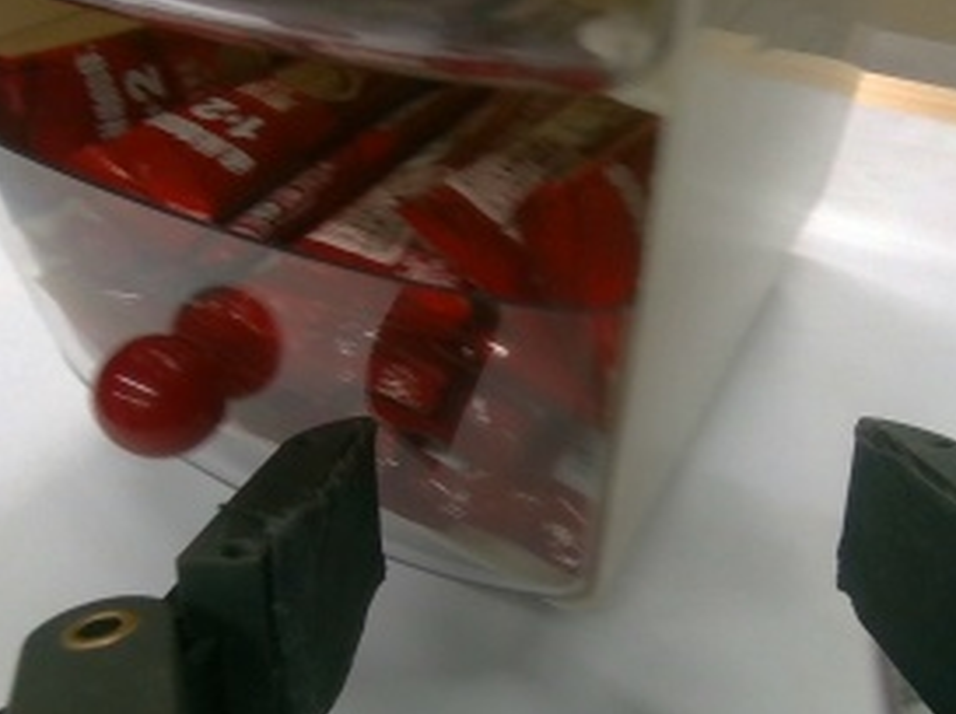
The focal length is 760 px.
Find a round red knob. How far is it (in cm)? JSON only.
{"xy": [159, 397], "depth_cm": 10.1}
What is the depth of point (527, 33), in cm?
7.3
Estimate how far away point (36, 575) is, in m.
0.147
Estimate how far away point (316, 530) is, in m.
0.073
